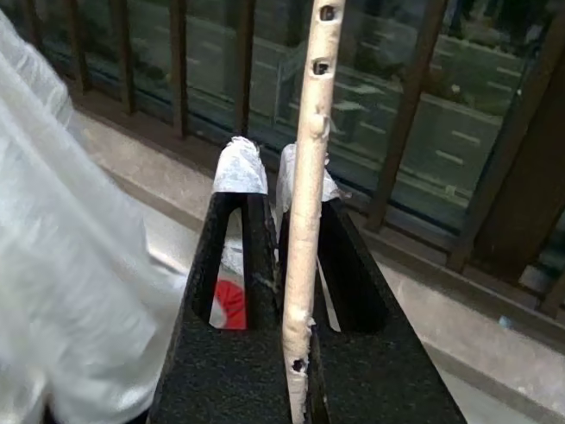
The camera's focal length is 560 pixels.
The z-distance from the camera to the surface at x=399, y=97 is 76.3 cm.
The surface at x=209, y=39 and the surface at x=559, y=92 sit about 49.5 cm from each other.
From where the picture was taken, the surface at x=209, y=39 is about 86.4 cm away.
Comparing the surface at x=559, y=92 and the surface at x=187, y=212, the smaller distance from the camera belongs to the surface at x=559, y=92.
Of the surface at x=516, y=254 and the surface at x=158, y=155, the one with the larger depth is the surface at x=158, y=155.
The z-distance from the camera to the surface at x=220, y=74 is 89.9 cm.
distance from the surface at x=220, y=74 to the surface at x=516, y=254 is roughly 51.3 cm
